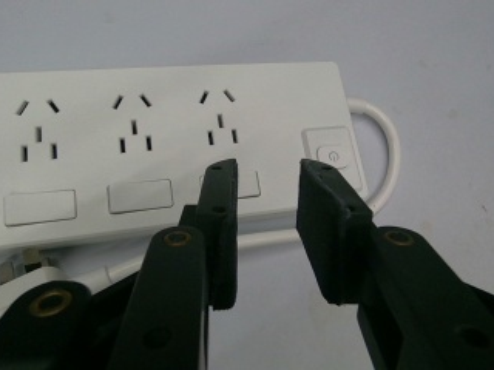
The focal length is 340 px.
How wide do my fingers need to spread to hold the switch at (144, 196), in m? about 0.013 metres
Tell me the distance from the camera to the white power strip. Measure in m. about 0.157 metres
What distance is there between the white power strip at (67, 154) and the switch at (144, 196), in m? about 0.041 metres
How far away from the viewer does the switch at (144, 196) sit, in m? about 0.158 metres
